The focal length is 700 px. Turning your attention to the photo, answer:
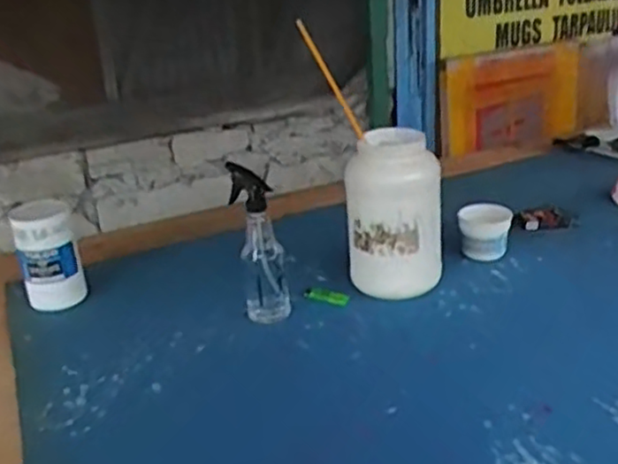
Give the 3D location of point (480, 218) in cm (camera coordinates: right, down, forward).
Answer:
(30.2, -2.4, 123.0)

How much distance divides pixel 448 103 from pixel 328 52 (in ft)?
1.078

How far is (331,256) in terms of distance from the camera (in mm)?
1399

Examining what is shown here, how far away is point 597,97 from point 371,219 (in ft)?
3.733

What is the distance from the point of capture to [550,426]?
838 millimetres

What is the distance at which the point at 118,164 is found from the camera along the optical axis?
1.659 meters

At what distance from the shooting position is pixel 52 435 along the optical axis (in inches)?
35.25

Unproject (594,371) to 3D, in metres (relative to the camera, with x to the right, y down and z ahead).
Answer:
(0.377, 0.184, 0.920)

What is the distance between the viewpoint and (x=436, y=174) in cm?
109.8

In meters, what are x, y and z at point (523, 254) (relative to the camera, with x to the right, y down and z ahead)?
(0.384, 0.040, 1.249)

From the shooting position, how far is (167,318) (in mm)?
1104

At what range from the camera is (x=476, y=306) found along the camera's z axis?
3.627 ft

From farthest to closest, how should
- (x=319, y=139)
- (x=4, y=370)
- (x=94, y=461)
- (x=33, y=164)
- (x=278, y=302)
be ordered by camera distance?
(x=319, y=139) → (x=33, y=164) → (x=278, y=302) → (x=4, y=370) → (x=94, y=461)

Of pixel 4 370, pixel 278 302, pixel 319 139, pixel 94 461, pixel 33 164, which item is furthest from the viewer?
pixel 319 139

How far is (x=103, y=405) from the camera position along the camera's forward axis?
0.935m

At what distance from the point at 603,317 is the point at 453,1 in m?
1.019

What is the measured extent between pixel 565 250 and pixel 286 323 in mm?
526

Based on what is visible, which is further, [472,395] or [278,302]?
[278,302]

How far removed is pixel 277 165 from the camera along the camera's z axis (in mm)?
1764

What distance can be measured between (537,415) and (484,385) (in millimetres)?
80

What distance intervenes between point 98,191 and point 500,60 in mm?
1048

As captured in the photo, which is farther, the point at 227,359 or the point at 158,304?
the point at 158,304

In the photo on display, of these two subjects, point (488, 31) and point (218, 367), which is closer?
point (218, 367)
